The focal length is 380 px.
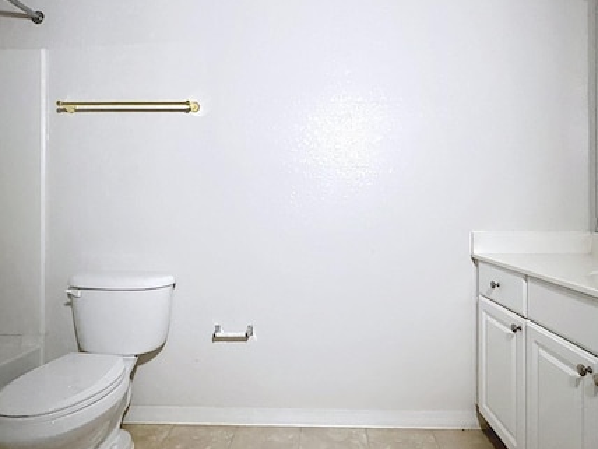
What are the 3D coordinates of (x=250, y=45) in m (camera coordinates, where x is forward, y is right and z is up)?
(1.63, -0.21, 0.78)

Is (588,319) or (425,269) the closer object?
(588,319)

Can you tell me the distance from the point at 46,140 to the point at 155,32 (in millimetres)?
677

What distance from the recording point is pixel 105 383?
1320 mm

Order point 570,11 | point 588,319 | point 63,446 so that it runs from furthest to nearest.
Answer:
point 570,11, point 63,446, point 588,319

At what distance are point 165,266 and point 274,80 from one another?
36.9 inches

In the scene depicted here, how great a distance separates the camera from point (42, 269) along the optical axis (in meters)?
1.75

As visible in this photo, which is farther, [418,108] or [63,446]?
[418,108]

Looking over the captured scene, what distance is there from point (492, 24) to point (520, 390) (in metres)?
1.44

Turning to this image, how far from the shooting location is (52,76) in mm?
1705

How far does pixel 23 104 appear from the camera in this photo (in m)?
1.72

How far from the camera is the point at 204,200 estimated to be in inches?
66.3

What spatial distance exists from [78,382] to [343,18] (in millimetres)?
1691

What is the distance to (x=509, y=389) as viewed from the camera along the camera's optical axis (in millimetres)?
1343

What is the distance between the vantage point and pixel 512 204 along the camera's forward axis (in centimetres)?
162

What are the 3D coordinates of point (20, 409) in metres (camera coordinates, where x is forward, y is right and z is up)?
(1.17, -0.81, -0.53)

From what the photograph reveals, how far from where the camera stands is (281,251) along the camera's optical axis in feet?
5.53

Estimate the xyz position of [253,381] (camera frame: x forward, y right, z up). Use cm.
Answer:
(172, -20, -68)

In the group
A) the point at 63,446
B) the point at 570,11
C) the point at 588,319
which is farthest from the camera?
the point at 570,11

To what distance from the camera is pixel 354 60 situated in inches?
63.3

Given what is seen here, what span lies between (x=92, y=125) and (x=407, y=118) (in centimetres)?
137

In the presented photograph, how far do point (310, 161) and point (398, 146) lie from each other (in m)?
0.39
